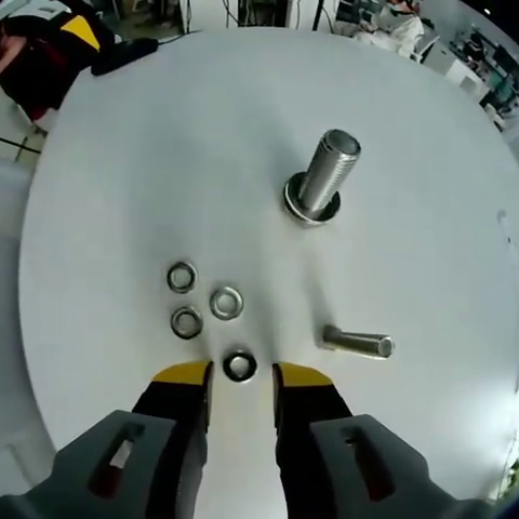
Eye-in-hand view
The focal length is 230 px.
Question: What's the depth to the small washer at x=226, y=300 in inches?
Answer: ~5.3 inches.

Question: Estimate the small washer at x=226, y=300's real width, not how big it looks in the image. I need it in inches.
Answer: ~0.7 inches.

